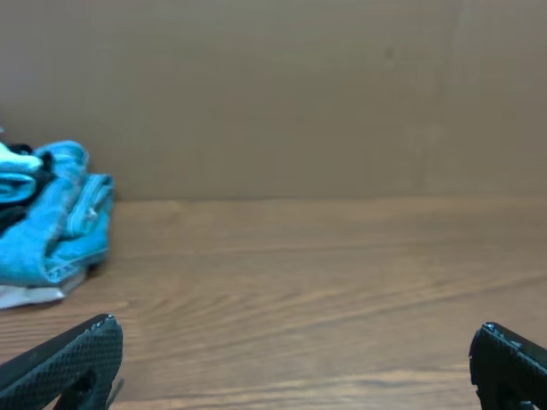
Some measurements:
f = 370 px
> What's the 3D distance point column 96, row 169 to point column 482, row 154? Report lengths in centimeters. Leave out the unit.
66.5
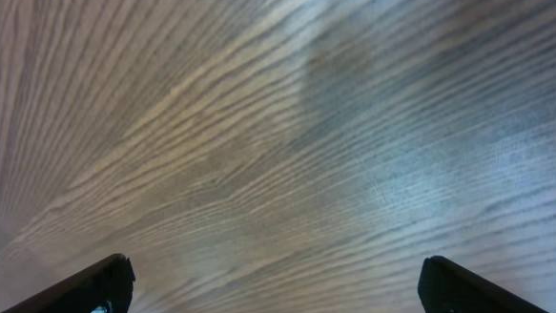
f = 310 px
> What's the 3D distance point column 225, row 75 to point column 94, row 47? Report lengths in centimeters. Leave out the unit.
10.8
